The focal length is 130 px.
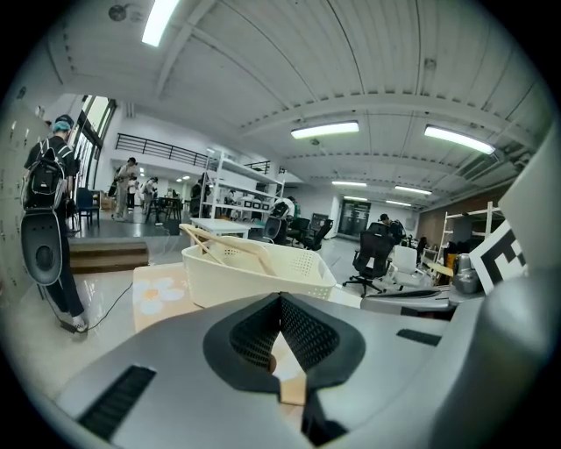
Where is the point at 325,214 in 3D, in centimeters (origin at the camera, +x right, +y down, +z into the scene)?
(184.7, -47.9, 513.6)

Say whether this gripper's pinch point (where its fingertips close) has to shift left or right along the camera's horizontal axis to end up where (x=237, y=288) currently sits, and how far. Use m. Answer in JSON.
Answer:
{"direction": "left", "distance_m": 0.096}

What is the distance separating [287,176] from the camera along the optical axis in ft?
18.080

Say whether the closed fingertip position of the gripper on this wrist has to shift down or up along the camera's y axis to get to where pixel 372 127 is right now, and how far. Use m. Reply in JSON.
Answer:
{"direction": "up", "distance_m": 1.875}

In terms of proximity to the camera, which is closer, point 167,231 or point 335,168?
point 167,231

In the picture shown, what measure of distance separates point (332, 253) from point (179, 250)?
423.3 centimetres

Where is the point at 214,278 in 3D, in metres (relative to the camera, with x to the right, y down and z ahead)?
(-0.139, 0.112, 0.258)

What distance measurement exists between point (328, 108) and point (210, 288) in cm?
244.6

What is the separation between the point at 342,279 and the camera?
7.686ft

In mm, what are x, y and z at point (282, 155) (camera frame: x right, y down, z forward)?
(107, -2323, 4053)

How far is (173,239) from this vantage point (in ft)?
7.163

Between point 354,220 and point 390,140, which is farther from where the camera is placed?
point 354,220

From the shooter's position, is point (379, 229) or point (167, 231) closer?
point (379, 229)

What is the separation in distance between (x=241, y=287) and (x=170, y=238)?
277.2 centimetres

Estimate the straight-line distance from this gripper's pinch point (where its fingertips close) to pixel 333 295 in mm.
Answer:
442

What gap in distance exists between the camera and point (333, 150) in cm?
310.2

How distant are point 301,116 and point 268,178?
65.64 inches

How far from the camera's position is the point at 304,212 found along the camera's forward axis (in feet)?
18.250

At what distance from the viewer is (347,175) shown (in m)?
4.576

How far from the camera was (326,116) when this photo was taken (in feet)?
6.209

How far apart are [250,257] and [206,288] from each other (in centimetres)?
23.8

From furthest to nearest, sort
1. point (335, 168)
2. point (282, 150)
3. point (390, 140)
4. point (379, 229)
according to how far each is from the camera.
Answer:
1. point (335, 168)
2. point (282, 150)
3. point (390, 140)
4. point (379, 229)

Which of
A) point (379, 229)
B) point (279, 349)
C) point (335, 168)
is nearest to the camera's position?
point (279, 349)

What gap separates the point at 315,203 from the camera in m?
5.325

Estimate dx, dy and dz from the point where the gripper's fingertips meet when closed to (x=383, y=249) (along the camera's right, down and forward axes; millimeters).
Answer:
(1485, 279, 1501)

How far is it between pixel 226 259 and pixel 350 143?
3455 mm

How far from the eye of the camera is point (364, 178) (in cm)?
440.5
